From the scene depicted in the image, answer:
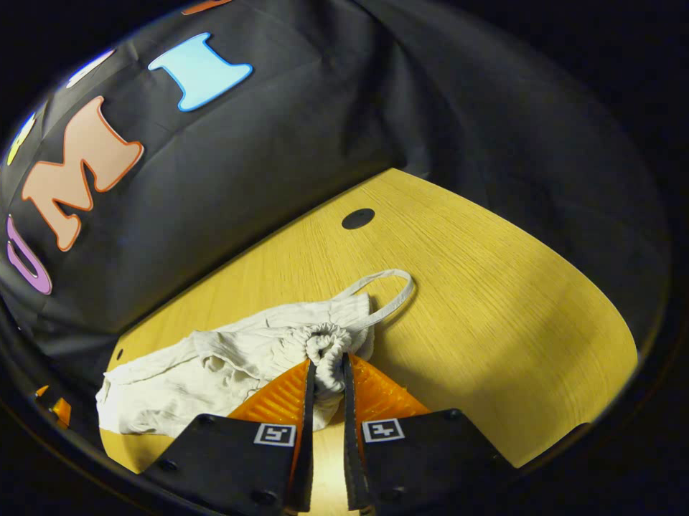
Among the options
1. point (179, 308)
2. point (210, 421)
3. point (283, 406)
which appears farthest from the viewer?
point (179, 308)

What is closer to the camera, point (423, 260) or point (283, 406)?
point (283, 406)

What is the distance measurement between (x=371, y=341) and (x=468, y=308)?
8.4 centimetres

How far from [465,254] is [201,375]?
329 mm

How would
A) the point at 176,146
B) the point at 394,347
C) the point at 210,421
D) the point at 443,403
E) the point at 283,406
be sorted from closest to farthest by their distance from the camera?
the point at 210,421 → the point at 283,406 → the point at 443,403 → the point at 394,347 → the point at 176,146

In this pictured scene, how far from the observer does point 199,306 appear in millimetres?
376

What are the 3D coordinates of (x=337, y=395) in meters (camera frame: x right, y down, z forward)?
(-0.002, 0.087, 0.109)

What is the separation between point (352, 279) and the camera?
254 mm

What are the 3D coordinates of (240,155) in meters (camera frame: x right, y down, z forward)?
(-0.207, -0.239, 0.395)

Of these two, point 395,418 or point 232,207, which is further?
point 232,207

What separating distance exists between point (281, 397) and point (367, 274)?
0.592 feet

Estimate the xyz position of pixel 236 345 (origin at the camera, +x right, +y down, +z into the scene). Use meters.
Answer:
(-0.104, 0.097, 0.195)

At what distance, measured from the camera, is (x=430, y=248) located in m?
0.242

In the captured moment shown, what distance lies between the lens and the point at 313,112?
0.385 meters

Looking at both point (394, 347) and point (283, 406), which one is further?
point (394, 347)

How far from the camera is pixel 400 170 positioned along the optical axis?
473 mm

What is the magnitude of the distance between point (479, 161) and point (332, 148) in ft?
1.255

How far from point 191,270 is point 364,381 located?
54.5cm

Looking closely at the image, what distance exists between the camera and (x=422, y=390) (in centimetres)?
12.6

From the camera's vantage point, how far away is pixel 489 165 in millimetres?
473

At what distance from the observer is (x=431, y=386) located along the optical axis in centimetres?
12.6

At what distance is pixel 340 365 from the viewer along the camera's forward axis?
124 mm

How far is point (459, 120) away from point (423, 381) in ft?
2.119
